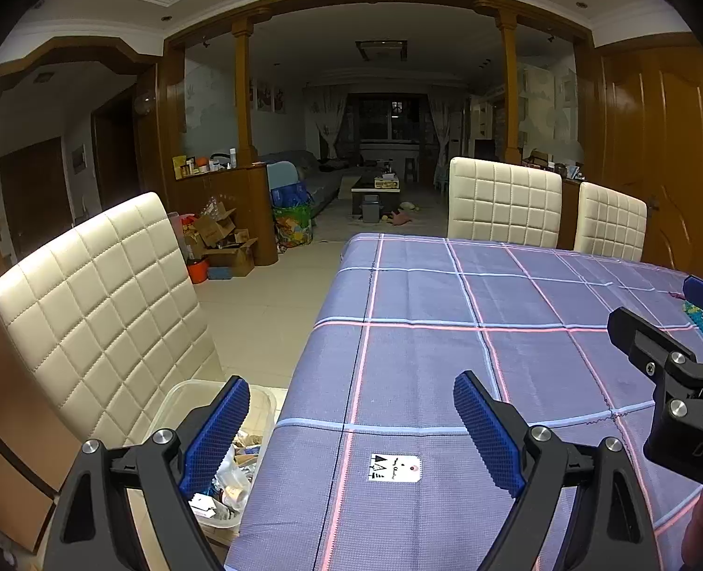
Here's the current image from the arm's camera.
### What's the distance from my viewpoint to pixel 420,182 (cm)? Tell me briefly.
Seen from the camera, pixel 420,182 lies at a depth of 534.1 centimeters.

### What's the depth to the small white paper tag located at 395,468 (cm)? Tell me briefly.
The small white paper tag located at 395,468 appears at a camera distance of 20.0 centimeters.

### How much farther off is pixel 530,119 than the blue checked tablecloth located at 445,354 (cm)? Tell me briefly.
The extra depth of pixel 530,119 over the blue checked tablecloth located at 445,354 is 149.3 centimeters.

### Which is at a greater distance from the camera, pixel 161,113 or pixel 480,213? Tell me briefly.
Between pixel 161,113 and pixel 480,213, the more distant from the lens is pixel 161,113.

